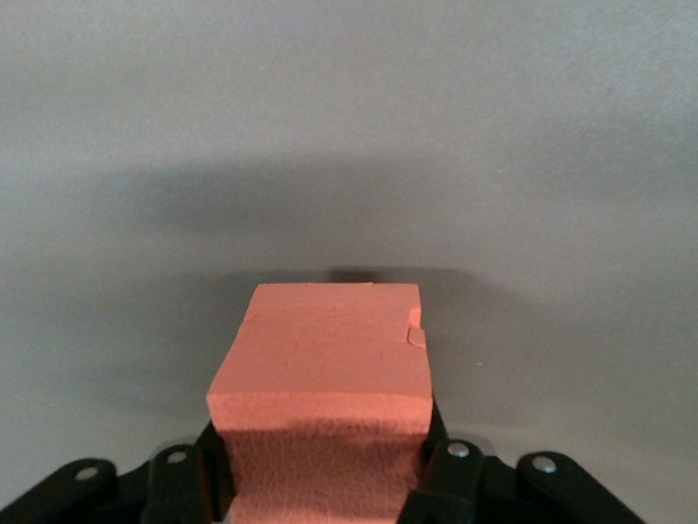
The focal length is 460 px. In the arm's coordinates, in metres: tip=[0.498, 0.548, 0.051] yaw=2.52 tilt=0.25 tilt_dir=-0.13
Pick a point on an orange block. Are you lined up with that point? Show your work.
Orange block: pixel (320, 401)
Spot straight below the gripper: (331, 407)
Gap right in the picture ≈ 0.007 m (as if seen from straight overhead; perspective puts the point's pixel left of the landing spot)
Gap up in the picture ≈ 0.023 m
Picture right, in the arm's axes = (cos(yaw), sin(yaw)) = (cos(2.52), sin(2.52)) = (-0.813, 0.582)
Picture up, in the arm's axes = (-sin(yaw), cos(yaw)) = (-0.582, -0.813)
Move = gap right * picture right + gap up * picture up = 0.007 * (-0.813, 0.582) + 0.023 * (-0.582, -0.813) = (-0.019, -0.015) m
Target = tip + move = (0.498, 0.548) + (-0.019, -0.015) = (0.479, 0.533) m
Length of the move = sqrt((-0.019)^2 + (-0.015)^2) = 0.024 m
Lined up (within 0.02 m)? 0.024 >= 0.02, so no
